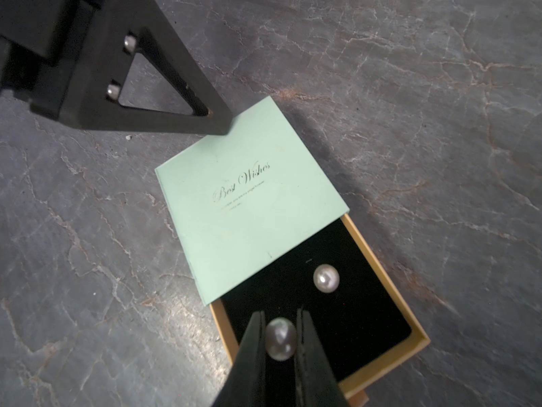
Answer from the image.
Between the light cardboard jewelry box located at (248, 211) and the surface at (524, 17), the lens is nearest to the light cardboard jewelry box located at (248, 211).
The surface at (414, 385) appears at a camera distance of 12cm.
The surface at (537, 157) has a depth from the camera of 14cm.
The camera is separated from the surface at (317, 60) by 19cm.
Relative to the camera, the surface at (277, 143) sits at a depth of 14cm.
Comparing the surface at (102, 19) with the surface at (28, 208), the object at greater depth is the surface at (28, 208).
